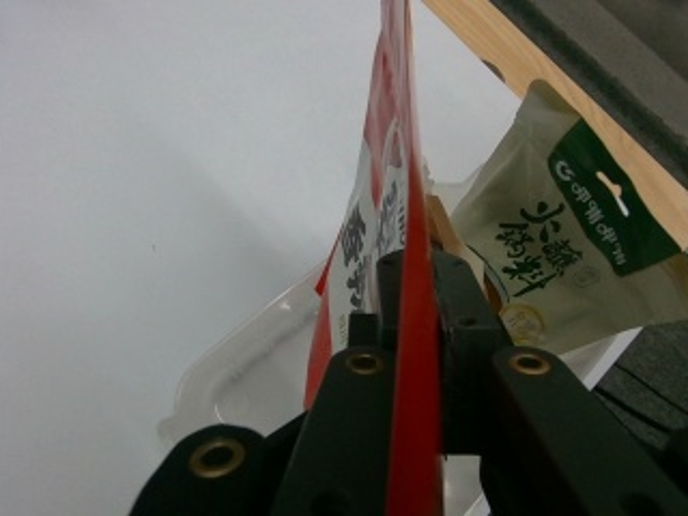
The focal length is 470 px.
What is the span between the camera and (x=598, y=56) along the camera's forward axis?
4.279 feet

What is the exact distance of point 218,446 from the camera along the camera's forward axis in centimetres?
6.1

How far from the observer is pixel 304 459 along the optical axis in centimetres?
5.4

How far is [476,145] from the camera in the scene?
39.1 cm

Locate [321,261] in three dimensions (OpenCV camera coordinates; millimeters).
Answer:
(-16, 2, 339)

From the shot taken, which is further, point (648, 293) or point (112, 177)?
point (112, 177)

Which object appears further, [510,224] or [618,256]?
[510,224]

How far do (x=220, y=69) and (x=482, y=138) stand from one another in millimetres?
225

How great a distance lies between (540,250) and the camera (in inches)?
10.33

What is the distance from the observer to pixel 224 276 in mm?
327

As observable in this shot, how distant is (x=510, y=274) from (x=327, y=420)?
0.240m

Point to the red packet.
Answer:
[396, 162]

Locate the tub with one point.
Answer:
(246,377)

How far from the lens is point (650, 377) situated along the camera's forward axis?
104.4cm

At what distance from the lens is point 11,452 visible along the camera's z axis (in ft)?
0.901

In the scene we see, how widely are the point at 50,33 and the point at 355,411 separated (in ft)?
1.432

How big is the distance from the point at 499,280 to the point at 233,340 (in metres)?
0.175

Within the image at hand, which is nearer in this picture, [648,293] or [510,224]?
[648,293]

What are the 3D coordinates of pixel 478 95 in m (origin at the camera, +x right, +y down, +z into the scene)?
(0.121, -0.146, 0.410)
